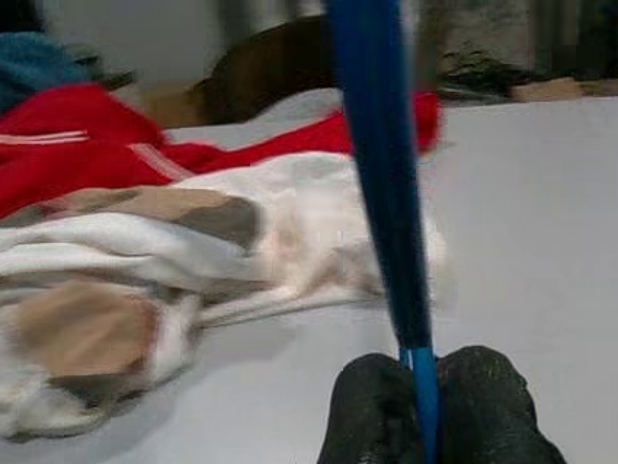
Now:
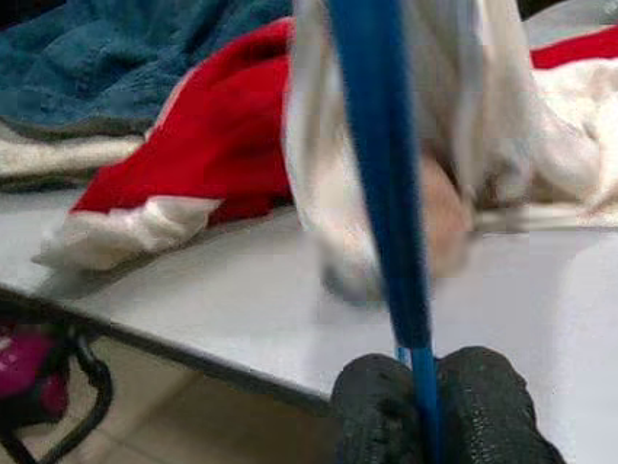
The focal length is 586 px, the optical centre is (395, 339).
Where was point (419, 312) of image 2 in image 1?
on the gripper
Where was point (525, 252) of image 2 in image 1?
[249, 342]
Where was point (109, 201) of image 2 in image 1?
out of view
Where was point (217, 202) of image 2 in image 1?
out of view
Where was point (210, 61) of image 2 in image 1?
out of view
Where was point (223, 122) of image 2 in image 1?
out of view
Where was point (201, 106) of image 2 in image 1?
out of view
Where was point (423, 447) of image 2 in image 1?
on the gripper
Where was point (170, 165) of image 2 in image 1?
out of view
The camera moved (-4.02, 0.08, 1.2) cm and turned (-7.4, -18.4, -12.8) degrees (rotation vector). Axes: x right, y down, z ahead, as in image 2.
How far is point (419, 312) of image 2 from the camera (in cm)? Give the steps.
Same point in image 1: it moves with the camera, so can't triangulate
Estimated depth ≈ 6.8 cm
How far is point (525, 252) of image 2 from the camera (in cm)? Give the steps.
Same point in image 1: (249, 342)
Lens distortion: small
With the camera's turn undone = (249, 342) rotated by (7.4, 18.4, 12.8) degrees = (450, 256)
Disparity in x = 450 − 525 = -75 px
Pixels from centre = 450 − 395 = 55 px
Depth = (focal length × move right − pixels from centre × move ahead) ÷ disparity = (586 × (-4.02) − 55 × 1.2) ÷ (-75) = (-2355.72 − 66) ÷ (-75) = -2421.72 ÷ (-75) = 32.3 cm
